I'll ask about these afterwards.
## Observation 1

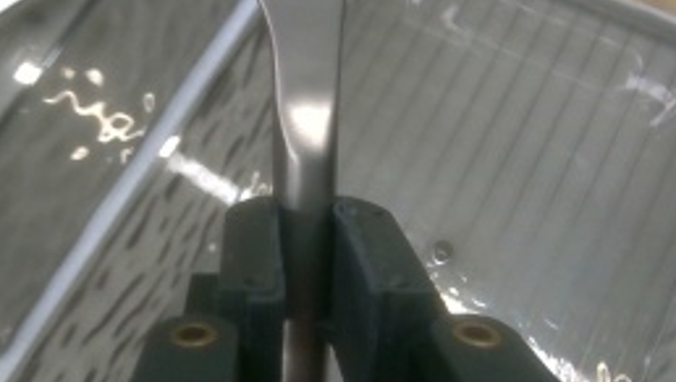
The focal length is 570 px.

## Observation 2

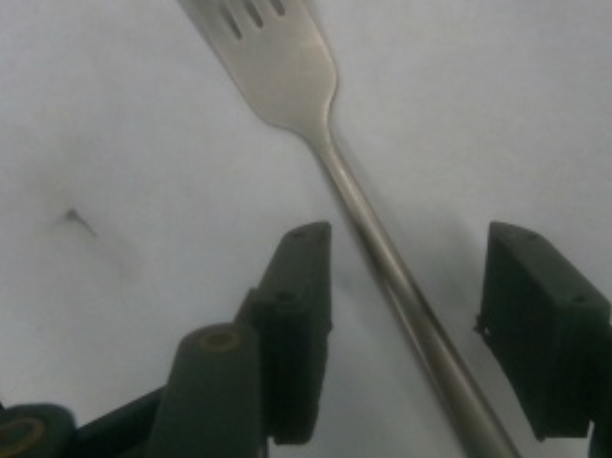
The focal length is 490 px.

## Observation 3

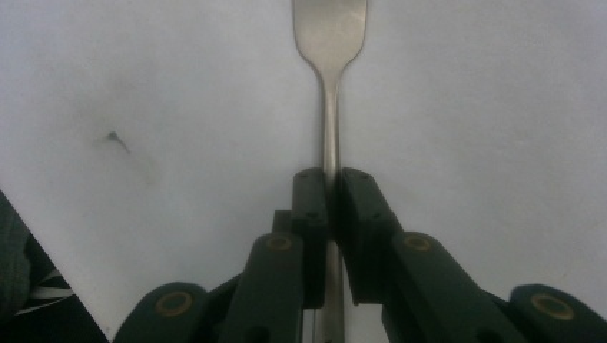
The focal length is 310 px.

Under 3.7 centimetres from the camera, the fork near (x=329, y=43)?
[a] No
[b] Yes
[a] No
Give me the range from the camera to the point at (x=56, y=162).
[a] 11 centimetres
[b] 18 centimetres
[a] 11 centimetres
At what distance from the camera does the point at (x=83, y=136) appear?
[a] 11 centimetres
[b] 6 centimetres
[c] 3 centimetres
[a] 11 centimetres
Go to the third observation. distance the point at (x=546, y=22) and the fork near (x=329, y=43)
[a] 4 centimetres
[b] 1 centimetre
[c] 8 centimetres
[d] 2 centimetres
[c] 8 centimetres
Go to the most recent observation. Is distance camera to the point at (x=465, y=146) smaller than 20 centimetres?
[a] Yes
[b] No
[a] Yes
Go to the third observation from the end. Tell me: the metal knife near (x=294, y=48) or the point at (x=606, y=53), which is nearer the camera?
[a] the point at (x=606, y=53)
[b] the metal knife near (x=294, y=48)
[b] the metal knife near (x=294, y=48)
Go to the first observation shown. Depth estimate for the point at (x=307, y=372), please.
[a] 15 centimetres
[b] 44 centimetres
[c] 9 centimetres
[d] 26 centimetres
[c] 9 centimetres
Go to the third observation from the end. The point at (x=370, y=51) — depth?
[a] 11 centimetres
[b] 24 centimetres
[b] 24 centimetres
